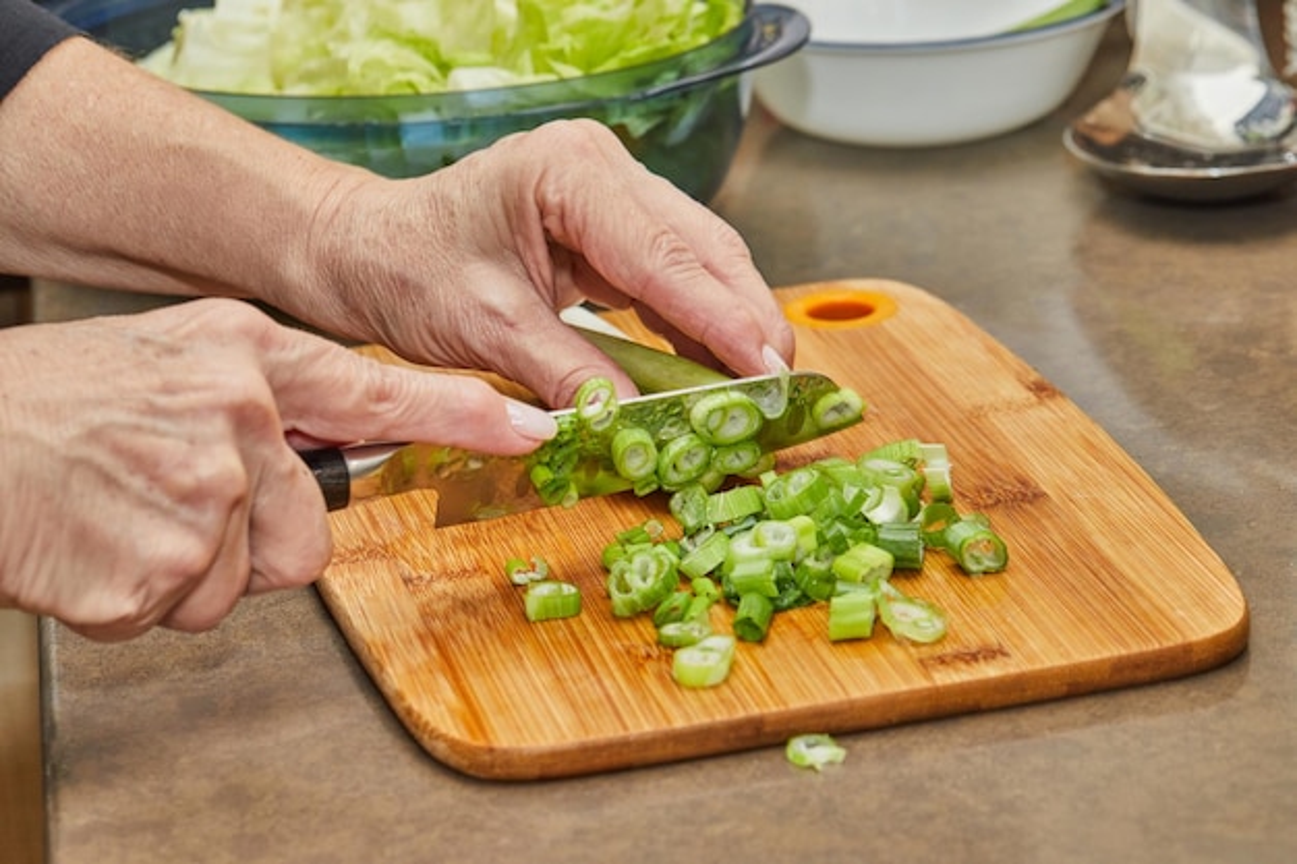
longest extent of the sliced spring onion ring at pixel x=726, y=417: 0.02 m
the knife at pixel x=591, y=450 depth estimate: 0.84 m
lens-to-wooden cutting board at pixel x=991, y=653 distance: 0.79 m
